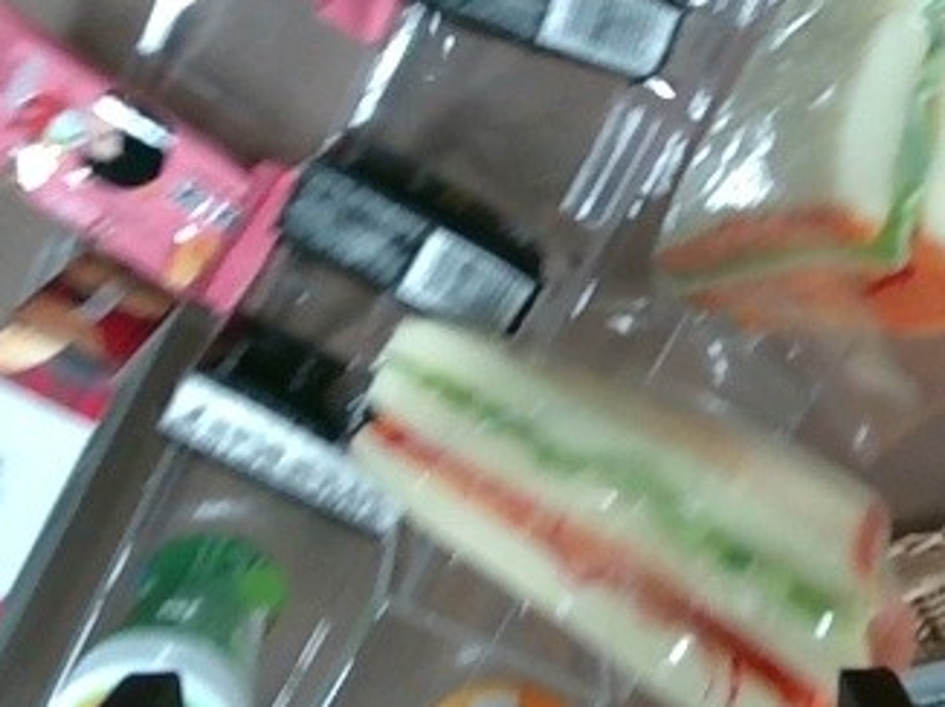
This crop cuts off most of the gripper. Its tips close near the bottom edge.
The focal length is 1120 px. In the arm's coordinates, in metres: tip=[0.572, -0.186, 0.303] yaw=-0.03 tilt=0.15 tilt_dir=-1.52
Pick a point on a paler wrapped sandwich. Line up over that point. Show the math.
Paler wrapped sandwich: pixel (639, 528)
Where the gripper would land: (547, 371)
Gap right in the picture ~ 0.020 m
Gap up in the picture ~ -0.027 m
Picture right, in the arm's axes = (cos(yaw), sin(yaw)) = (cos(-0.03), sin(-0.03)) = (1.000, -0.030)
Picture up, in the arm's axes = (-sin(yaw), cos(yaw)) = (0.030, 1.000)
Move = gap right * picture right + gap up * picture up = 0.020 * (1.000, -0.030) + (-0.027) * (0.030, 1.000) = (0.019, -0.028) m
New position = tip + move = (0.572, -0.186) + (0.019, -0.028) = (0.591, -0.214) m
Length of the move = sqrt(0.019**2 + (-0.028)**2) = 0.034 m
Lined up already (within 0.02 m)? 0.034 >= 0.02, so no
